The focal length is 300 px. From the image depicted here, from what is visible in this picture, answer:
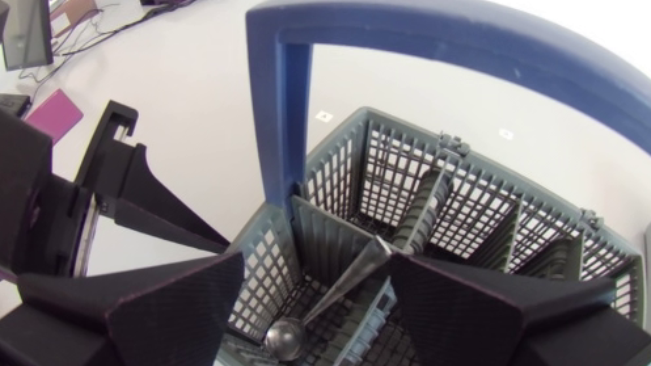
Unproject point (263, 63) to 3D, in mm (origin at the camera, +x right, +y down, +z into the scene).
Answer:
(-16, -30, 70)

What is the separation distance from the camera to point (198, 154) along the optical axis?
0.31 metres

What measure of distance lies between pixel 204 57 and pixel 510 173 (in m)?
0.49

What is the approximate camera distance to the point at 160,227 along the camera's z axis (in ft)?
0.44

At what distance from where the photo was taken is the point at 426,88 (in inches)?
15.03

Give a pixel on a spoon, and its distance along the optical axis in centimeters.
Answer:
(284, 341), 16.4 centimeters

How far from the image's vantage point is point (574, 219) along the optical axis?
13.0 cm

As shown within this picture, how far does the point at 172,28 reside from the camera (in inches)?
22.22

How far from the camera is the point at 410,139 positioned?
16.8 centimetres

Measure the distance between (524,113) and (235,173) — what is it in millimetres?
400

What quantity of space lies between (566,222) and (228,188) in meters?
0.28

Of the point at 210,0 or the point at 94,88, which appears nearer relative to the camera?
the point at 94,88

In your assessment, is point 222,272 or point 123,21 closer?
point 222,272

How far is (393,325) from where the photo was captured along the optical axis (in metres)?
0.20

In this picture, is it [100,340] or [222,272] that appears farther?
[222,272]

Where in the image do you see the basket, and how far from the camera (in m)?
[489, 210], 0.172 m

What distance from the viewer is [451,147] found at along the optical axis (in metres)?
0.16

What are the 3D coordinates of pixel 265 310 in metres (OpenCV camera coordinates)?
(-0.037, 0.079, 0.171)

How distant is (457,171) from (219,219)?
206 mm
